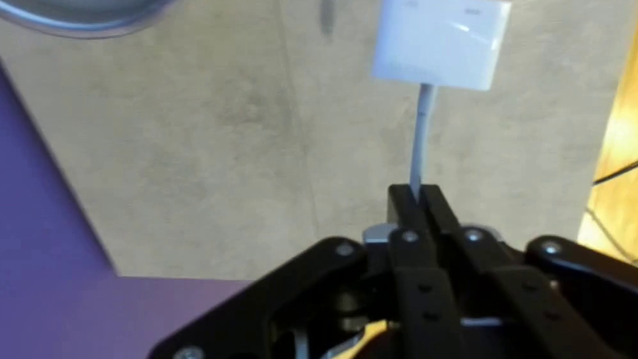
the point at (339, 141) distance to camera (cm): 36.0
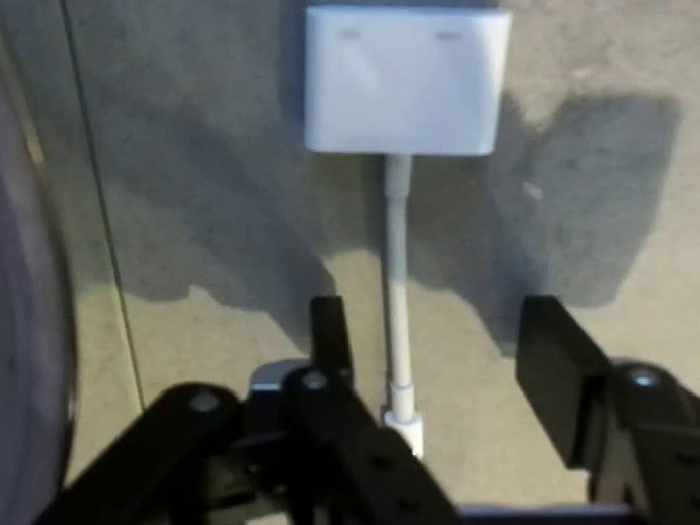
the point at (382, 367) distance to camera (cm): 18.1
